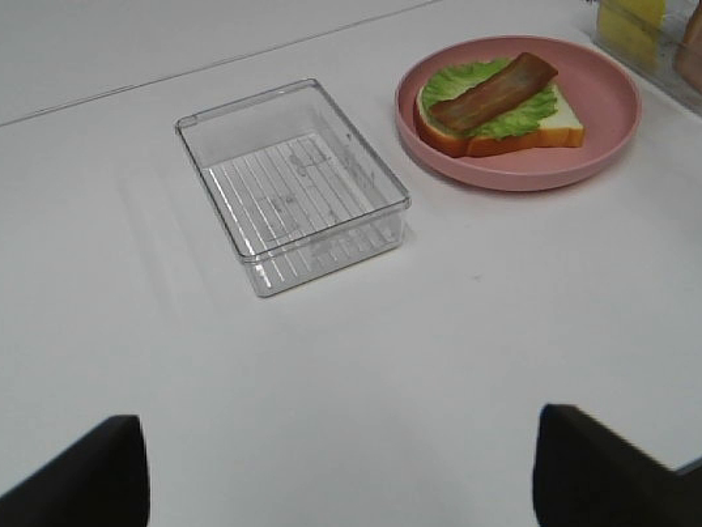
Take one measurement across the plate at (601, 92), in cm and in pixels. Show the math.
Actual size ≈ 20.4 cm
Edges: (396, 113), (639, 113)
Size in the image = 639 - 396 = 243 px
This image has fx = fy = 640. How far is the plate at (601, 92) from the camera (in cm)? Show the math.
Distance = focal length * actual size / size in the image = 640 * 20.4 / 243 = 53.7 cm
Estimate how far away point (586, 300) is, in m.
0.46
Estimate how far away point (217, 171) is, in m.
0.58
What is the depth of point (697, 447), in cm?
37.7
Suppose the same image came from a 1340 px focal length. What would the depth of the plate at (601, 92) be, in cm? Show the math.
Distance = focal length * actual size / size in the image = 1340 * 20.4 / 243 = 112.5 cm
